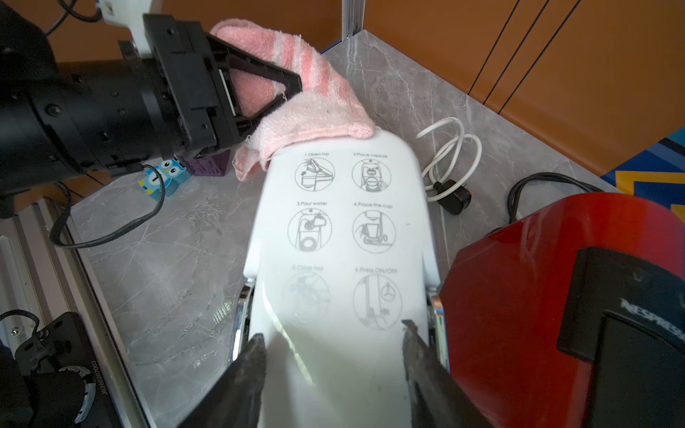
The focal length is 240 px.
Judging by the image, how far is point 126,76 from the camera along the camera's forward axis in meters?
0.14

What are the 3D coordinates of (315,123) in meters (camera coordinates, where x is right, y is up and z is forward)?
(-0.013, 0.053, 0.162)

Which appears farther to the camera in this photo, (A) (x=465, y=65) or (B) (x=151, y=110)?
(A) (x=465, y=65)

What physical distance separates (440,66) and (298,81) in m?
0.48

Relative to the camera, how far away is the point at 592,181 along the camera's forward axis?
0.41m

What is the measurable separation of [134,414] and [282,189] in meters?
0.35

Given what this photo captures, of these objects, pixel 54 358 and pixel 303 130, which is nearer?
pixel 303 130

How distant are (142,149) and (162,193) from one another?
26.1 cm

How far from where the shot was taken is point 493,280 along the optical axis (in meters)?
0.24

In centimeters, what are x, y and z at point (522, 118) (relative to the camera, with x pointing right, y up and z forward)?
(37.8, 17.0, 48.2)

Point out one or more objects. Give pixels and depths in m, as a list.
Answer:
- glossy red Nespresso machine [537,296]: 0.176 m
- grey marbled counter [167,266]: 0.357 m

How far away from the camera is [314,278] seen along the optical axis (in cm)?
11.1

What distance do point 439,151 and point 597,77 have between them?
0.24 metres

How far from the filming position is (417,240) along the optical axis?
0.397ft

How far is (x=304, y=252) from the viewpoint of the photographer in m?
0.12

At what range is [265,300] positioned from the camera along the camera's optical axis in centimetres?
10.7

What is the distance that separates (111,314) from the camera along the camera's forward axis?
13.06 inches

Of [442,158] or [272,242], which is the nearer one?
[272,242]
